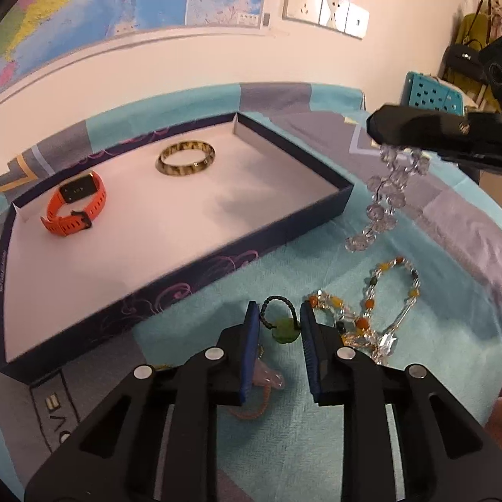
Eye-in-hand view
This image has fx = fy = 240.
Comparing how far the green pendant and the orange watch are from the camera, the nearer is the green pendant.
In reality, the green pendant is 1.3 centimetres wide.
